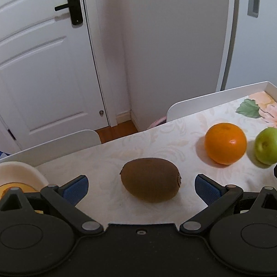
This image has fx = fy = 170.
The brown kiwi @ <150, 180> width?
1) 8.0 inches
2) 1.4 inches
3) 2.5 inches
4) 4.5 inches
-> 3
